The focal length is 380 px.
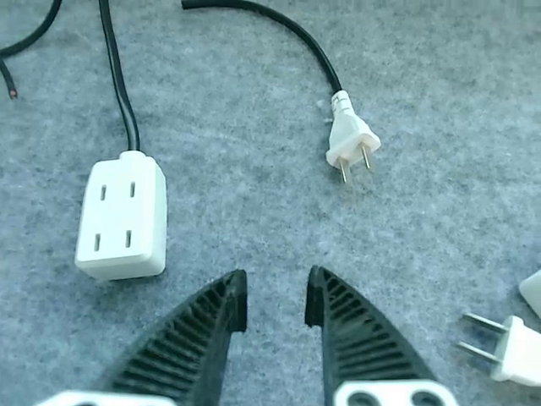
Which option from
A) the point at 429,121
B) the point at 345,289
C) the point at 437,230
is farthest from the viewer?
the point at 429,121

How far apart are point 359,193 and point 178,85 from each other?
110mm

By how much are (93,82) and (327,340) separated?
0.180m

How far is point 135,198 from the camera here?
15.6 centimetres

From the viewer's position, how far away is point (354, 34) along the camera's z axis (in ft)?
0.723

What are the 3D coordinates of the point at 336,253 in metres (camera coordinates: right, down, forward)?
(0.025, 0.022, 0.168)

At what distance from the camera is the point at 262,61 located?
210mm

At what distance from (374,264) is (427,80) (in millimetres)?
109

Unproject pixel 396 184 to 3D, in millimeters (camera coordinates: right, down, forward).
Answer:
(55, -9, 182)

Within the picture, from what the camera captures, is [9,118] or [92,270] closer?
[92,270]

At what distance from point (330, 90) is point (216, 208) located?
0.088 m

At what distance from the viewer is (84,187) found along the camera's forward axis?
177mm

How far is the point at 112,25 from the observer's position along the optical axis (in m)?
0.215

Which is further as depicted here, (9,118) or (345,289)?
(9,118)

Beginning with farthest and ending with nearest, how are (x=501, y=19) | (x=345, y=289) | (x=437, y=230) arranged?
(x=501, y=19), (x=437, y=230), (x=345, y=289)

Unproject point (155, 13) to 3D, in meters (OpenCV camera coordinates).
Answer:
(-0.073, -0.110, 0.221)

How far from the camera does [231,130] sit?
19.2cm

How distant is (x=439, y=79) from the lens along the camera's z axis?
0.209 m

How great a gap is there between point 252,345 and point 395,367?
7.9 centimetres

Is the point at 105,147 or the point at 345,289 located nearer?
the point at 345,289

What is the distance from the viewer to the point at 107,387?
0.078 metres

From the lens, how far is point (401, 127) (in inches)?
7.70

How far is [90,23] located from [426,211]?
20.8 cm
